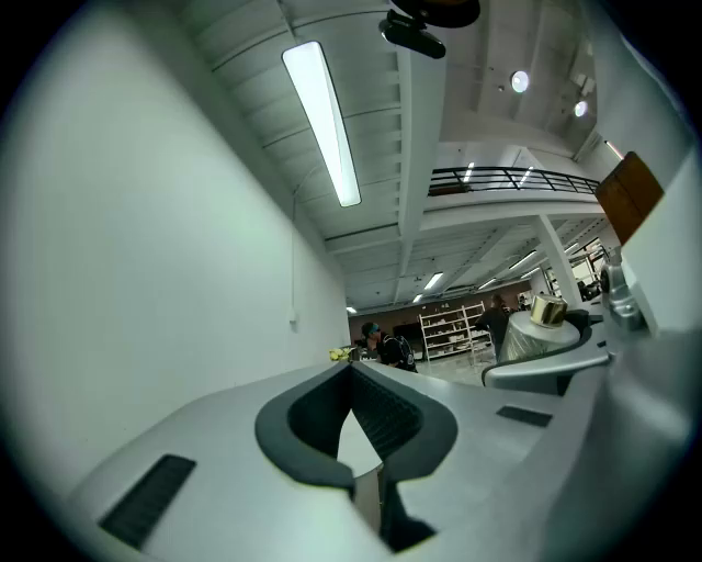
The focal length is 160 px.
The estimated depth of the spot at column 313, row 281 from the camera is 1.67 metres.
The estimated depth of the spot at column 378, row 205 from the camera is 1.84 metres.
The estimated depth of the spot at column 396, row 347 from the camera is 2.14 metres.
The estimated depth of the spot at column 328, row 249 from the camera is 2.35 metres.
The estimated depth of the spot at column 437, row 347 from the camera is 4.70 metres.
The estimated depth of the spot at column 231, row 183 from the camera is 0.70 metres.
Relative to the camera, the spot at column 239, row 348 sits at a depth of 0.64 metres.
